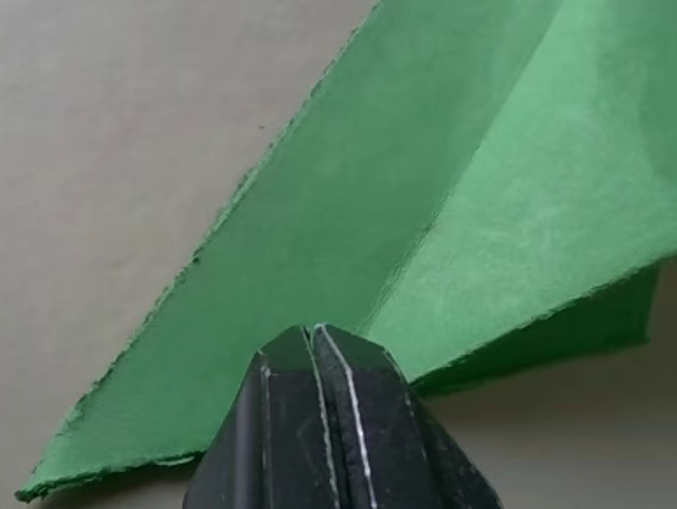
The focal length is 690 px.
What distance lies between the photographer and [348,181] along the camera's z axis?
0.128 metres

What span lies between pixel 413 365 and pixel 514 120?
61 mm

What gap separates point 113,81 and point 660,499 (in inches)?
4.70

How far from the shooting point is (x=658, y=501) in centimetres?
10.2

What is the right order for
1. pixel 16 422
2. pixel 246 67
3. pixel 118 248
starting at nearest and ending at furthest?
pixel 16 422 < pixel 118 248 < pixel 246 67

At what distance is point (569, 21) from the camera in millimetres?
154

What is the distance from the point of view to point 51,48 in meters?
0.138

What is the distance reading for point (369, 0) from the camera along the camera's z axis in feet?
0.527

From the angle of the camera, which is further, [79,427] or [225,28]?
[225,28]

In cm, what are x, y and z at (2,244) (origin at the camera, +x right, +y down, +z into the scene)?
(-5.6, -0.2, 11.0)

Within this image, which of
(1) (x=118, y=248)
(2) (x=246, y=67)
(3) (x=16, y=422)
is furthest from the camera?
(2) (x=246, y=67)

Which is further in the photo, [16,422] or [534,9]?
[534,9]

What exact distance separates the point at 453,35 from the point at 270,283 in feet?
0.252

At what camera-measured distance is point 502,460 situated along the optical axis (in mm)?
102

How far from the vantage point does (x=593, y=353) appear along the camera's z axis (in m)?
0.112

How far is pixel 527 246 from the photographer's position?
11.8 centimetres

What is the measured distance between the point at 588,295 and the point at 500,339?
0.58 inches

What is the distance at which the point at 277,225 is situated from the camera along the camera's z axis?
120 mm

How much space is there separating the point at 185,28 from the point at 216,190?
44 mm

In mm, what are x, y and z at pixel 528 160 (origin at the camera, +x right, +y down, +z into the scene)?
(34, -17, 133)

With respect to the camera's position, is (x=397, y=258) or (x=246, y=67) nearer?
(x=397, y=258)

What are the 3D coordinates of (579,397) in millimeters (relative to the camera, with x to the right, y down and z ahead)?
(37, 22, 110)
